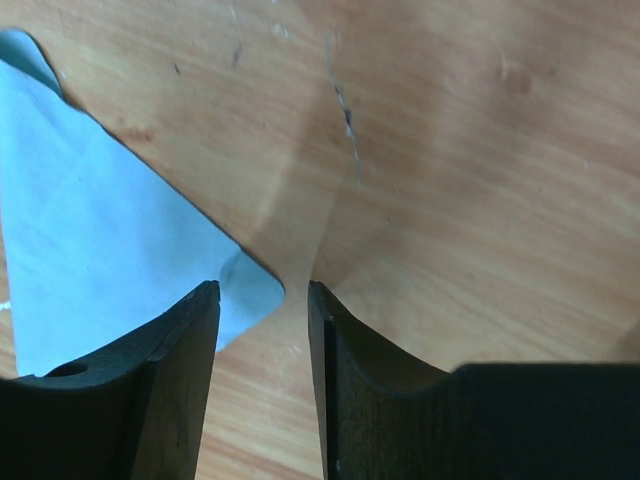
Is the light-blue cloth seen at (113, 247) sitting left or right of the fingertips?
left
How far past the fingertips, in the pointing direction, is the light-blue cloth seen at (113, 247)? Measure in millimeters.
19
